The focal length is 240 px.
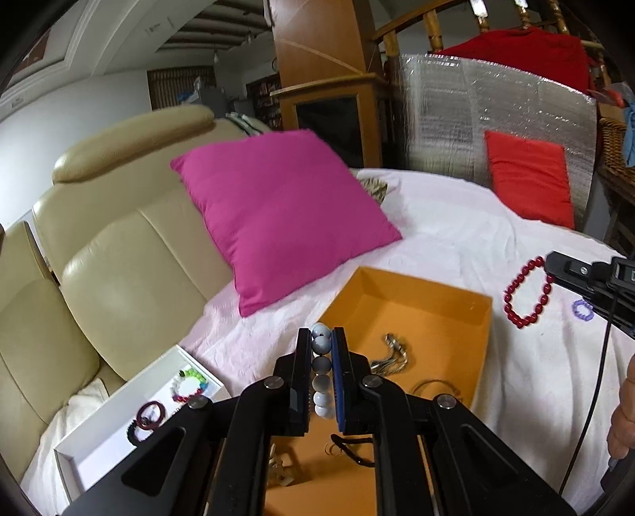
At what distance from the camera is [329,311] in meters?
0.311

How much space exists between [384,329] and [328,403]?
0.236 meters

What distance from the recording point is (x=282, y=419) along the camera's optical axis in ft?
0.222

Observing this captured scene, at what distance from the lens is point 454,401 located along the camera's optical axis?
2.52 inches

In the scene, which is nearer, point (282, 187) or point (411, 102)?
point (282, 187)

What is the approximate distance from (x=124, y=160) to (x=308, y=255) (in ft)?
1.657

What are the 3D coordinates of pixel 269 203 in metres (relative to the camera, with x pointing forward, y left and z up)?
(0.400, 0.082, 0.119)

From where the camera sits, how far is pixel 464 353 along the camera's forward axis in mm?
265

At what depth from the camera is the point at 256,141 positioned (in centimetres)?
45.3

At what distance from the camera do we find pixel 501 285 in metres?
0.348

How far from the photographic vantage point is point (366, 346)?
1.026ft

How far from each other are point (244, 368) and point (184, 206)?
1.110ft

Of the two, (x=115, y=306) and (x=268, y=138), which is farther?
(x=268, y=138)

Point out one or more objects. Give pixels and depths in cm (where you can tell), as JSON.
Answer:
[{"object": "cream sofa", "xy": [119, 254], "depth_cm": 33.9}, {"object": "orange box", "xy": [417, 314], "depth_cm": 33.6}, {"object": "white tray", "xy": [119, 421]}, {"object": "pale blue-grey bead bracelet", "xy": [320, 371]}, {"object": "magenta cushion", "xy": [284, 214], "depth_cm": 40.4}, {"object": "red cushion", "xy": [530, 179]}]

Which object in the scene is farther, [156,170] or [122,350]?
[156,170]

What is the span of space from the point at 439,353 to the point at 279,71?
113.4cm

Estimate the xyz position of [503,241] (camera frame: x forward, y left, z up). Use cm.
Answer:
(46.2, -45.0, 7.5)

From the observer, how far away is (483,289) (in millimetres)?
348
